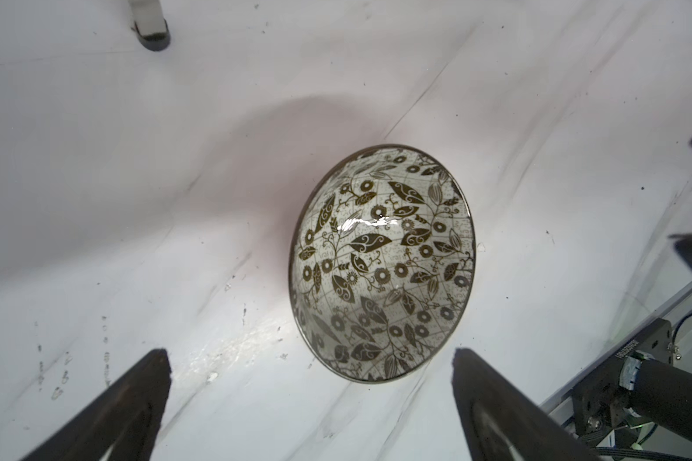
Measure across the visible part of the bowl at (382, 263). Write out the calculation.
Actual size: about 11.8 cm
Edges: (382, 145), (382, 382)
Size in pixels = 382 - 145 = 237 px
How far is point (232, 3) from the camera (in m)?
0.174
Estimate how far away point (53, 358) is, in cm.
14.9
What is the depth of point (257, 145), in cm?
18.4
